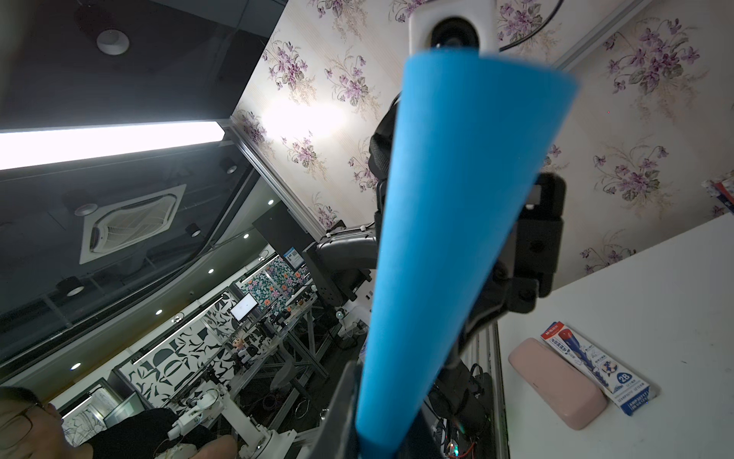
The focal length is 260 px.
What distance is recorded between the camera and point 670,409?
1.073ft

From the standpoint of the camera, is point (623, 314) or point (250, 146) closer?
point (623, 314)

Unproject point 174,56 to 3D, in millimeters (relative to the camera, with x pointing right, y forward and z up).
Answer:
(-1578, 2075, 1291)

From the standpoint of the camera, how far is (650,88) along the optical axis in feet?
1.586

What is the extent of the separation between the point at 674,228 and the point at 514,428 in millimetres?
517

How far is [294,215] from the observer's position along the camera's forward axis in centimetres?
86.3

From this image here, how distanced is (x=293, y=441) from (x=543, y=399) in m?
0.786

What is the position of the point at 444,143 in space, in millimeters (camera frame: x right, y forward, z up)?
(11, 38, 12)

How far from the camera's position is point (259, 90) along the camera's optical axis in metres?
0.750

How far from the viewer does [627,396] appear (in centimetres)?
35.5

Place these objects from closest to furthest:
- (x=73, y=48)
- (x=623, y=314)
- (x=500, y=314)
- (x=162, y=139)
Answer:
(x=500, y=314) → (x=623, y=314) → (x=162, y=139) → (x=73, y=48)

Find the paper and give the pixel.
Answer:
(449, 198)

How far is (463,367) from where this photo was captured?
44.4 centimetres

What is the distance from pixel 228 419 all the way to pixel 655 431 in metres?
0.991

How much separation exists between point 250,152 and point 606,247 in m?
0.991

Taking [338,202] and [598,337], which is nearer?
[598,337]

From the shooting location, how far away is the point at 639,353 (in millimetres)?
397

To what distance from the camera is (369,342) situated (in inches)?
2.43
